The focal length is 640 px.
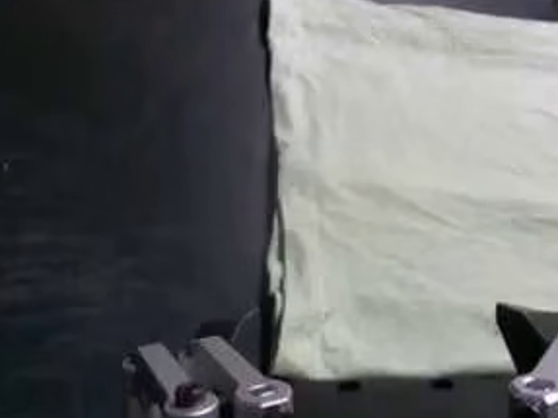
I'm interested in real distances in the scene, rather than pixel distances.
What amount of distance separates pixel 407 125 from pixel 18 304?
0.789 ft

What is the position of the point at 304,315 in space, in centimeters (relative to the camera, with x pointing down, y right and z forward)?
(4.2, 1.1, 25.4)

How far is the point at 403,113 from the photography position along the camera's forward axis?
0.400 meters

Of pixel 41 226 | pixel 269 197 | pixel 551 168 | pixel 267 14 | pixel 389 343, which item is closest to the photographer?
pixel 389 343

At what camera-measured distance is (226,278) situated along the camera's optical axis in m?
0.272

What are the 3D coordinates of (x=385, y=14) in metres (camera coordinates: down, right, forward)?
(-0.163, 0.090, 0.522)

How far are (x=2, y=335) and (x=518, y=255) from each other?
0.223m

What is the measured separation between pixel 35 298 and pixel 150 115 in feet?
0.459

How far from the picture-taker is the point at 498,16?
57.5 cm

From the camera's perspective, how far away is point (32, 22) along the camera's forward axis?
0.429 metres

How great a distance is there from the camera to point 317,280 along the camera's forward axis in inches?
10.73

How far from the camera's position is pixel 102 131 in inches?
13.50

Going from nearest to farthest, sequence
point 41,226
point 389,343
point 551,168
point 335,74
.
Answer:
point 389,343 → point 41,226 → point 551,168 → point 335,74

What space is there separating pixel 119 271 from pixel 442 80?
0.279 metres

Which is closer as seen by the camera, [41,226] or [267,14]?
[41,226]

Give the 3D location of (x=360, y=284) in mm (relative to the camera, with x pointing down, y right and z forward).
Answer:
(32, 36, 275)

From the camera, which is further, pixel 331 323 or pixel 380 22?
pixel 380 22

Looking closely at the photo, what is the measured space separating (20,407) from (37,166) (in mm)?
132

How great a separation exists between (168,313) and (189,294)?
0.013 metres

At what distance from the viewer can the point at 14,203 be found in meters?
0.291

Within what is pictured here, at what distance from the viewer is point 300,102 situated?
1.287ft

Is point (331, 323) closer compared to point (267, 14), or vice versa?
point (331, 323)

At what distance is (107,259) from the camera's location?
271 mm
